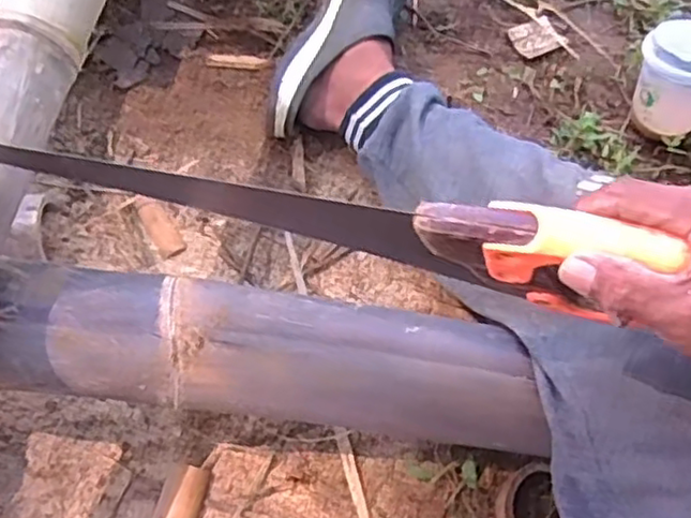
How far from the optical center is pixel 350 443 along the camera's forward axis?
634mm

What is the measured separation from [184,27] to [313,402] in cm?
51.0

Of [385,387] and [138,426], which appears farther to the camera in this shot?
[138,426]

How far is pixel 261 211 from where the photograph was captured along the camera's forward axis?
42.9cm

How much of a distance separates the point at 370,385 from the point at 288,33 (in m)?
0.466

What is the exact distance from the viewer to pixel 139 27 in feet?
2.759

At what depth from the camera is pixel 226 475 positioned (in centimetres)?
62.9

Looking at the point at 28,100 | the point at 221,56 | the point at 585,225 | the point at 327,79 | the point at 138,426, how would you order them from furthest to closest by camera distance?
the point at 221,56 → the point at 327,79 → the point at 138,426 → the point at 28,100 → the point at 585,225

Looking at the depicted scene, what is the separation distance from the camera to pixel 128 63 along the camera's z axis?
32.43 inches

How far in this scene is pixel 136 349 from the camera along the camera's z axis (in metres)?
0.510

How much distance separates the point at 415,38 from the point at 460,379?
18.15 inches

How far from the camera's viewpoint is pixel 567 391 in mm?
494

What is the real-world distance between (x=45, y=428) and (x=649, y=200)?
1.794 ft

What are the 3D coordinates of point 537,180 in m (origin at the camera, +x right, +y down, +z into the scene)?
(0.155, -0.063, 0.571)

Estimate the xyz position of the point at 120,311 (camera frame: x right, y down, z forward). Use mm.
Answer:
(-159, 37, 511)

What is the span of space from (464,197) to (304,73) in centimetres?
23.5

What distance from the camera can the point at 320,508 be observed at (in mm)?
616

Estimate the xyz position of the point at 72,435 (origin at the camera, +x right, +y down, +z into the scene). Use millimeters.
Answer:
(-244, 158, 646)

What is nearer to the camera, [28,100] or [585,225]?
[585,225]

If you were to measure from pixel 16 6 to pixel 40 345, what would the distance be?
235 mm

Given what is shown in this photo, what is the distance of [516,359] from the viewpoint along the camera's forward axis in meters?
0.542

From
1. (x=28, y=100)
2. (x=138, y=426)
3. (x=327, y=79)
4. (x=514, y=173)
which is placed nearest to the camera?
(x=28, y=100)
